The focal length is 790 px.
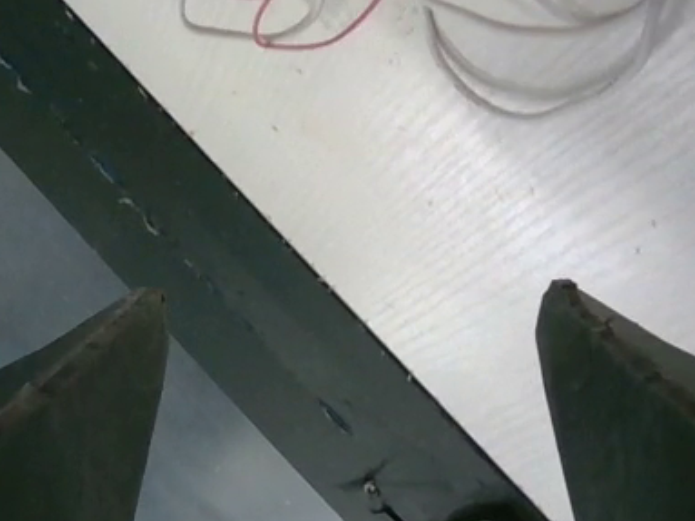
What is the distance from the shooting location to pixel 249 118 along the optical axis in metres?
0.28

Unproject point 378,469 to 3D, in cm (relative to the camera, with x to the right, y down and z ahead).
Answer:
(1.4, 9.5, 36.4)

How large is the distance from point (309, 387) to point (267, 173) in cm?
11.6

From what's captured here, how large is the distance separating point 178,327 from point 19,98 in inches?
5.40

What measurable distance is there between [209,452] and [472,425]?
0.22 m

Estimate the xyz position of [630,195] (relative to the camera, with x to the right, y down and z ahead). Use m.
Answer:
(0.075, -0.017, 0.206)

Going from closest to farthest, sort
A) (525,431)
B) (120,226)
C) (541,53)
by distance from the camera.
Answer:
(541,53) < (525,431) < (120,226)

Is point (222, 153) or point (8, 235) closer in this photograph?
point (222, 153)

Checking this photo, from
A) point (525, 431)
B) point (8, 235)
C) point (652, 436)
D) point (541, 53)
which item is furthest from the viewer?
point (8, 235)

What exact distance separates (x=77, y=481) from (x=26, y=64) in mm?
300

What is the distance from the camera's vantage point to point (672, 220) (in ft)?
0.67

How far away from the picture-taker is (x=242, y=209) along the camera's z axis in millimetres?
317

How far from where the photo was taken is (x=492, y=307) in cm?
26.1

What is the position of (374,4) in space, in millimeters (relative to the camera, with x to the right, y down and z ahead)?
(8, -73, 220)

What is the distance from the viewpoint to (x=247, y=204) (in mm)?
314

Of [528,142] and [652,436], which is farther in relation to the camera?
[528,142]

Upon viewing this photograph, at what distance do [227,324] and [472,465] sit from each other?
131mm

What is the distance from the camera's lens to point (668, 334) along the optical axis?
0.23m

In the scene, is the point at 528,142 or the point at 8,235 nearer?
the point at 528,142

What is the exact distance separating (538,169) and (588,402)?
11.2 cm

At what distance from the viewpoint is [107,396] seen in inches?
4.50

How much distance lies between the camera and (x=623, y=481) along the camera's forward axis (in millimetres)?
105

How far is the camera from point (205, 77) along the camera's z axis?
0.28 m
